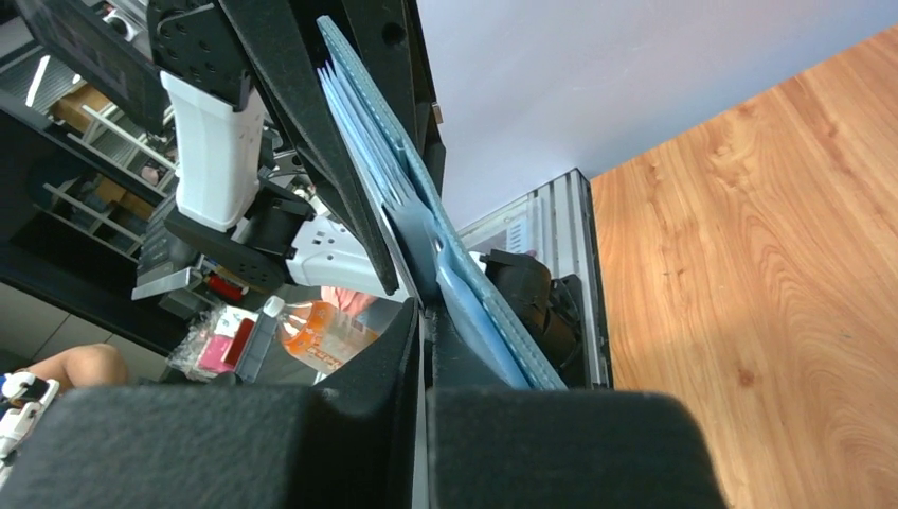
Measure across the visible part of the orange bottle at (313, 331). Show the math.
Physical size ~ 9.7 cm
Edge pixels: (298, 358), (330, 304)
Size in the image = sqrt((330 - 298)**2 + (358 - 304)**2) = 63 px
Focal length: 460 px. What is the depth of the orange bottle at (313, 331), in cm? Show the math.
Distance = focal length * physical size / size in the image = 460 * 9.7 / 63 = 70.8 cm
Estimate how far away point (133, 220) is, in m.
4.084
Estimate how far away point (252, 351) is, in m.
3.428
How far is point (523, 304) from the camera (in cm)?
42.0
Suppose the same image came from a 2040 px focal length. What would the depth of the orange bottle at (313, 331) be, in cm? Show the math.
Distance = focal length * physical size / size in the image = 2040 * 9.7 / 63 = 314.1 cm
